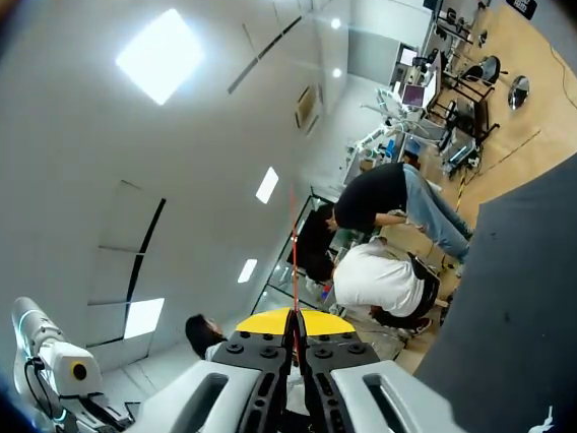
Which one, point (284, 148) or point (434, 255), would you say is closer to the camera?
point (434, 255)

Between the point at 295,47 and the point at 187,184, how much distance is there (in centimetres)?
243.7

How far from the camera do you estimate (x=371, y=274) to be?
1299 mm

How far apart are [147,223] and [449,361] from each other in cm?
219.8

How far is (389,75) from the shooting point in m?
4.33

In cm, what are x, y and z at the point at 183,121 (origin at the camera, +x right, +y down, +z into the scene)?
(-94.0, -84.0, 160.6)

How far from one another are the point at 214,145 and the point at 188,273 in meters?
1.75

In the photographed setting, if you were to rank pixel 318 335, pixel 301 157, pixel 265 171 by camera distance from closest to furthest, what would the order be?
pixel 318 335
pixel 265 171
pixel 301 157

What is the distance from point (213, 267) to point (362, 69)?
19.935ft

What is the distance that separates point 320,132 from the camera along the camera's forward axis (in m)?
4.96

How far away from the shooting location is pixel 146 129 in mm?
1303

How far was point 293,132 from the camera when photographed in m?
3.75

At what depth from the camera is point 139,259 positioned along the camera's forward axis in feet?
5.70

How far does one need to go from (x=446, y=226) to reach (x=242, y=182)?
2612 mm

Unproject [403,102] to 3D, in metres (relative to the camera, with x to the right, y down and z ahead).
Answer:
(1.129, -1.135, 1.674)

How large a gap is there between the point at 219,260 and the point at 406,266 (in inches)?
114.58

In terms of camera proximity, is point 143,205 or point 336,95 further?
point 336,95

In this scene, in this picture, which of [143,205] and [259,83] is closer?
[143,205]

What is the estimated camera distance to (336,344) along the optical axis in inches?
2.57

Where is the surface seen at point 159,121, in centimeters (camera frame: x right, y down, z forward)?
(-104.5, -76.4, 138.3)

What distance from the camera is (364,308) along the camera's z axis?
140.7 cm

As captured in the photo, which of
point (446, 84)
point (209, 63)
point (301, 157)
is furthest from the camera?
point (301, 157)

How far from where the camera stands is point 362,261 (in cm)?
138.9
